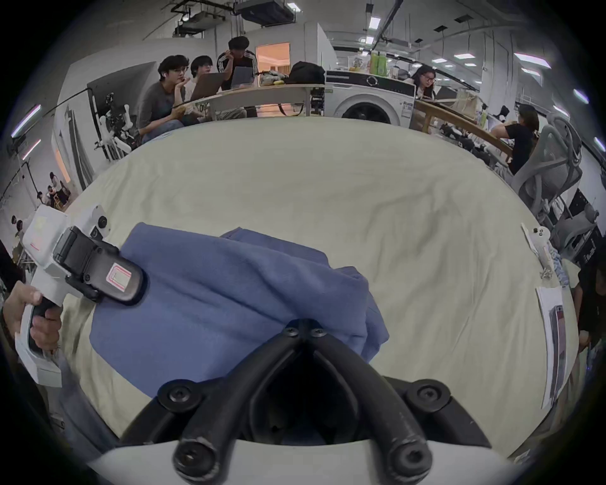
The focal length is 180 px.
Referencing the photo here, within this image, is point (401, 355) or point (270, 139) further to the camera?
point (270, 139)

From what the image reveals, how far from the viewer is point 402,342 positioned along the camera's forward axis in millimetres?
110

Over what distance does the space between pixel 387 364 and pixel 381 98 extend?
1.28 metres

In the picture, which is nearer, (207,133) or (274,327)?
(274,327)

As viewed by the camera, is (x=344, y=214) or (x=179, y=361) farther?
(x=344, y=214)

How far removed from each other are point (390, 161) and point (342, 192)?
18.0cm

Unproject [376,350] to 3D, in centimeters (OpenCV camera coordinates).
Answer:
(5.2, 7.7, 10.7)

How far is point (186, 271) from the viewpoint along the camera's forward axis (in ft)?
0.43

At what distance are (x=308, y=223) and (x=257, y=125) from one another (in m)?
0.59

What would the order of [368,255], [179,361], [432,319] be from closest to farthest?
1. [179,361]
2. [432,319]
3. [368,255]

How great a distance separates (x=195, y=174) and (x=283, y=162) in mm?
177

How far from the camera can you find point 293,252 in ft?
0.52

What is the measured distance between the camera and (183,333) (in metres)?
0.11

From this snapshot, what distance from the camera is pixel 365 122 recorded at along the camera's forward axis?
0.63m

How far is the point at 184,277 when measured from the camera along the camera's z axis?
13.1 centimetres

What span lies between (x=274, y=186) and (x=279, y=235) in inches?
3.92

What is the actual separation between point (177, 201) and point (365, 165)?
12.92 inches

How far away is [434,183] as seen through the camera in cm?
26.8

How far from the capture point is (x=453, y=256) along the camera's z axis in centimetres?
16.0

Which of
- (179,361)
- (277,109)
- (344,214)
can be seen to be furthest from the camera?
(277,109)

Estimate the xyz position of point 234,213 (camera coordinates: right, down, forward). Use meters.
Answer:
(-0.084, -0.036, 0.209)

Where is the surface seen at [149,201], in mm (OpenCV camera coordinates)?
(-280, -76, 244)

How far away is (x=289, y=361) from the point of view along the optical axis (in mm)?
71
